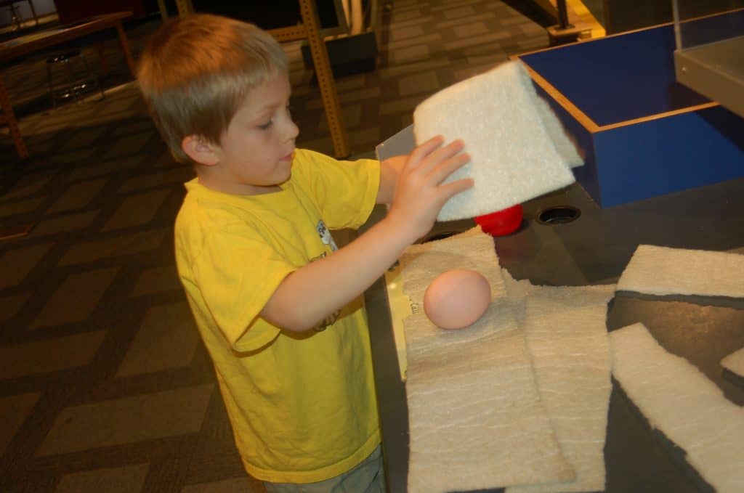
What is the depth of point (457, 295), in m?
0.758
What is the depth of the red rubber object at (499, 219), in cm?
96.9
